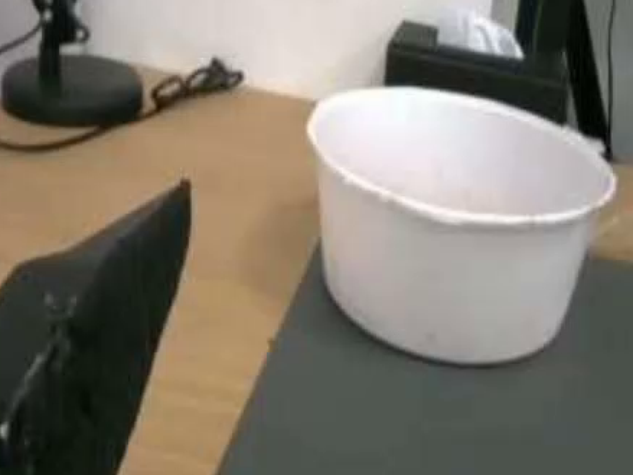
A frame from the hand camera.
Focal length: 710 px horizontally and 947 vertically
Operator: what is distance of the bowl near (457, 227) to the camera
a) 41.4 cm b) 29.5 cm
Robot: a)
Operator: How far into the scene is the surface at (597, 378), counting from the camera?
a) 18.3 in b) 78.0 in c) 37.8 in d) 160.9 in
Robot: a)
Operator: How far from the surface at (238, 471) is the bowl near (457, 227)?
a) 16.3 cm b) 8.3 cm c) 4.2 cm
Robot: a)
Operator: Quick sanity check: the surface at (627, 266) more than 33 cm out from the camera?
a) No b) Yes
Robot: b)
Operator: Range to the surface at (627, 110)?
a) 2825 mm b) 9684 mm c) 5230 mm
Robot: a)
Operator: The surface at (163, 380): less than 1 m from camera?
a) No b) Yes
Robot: b)
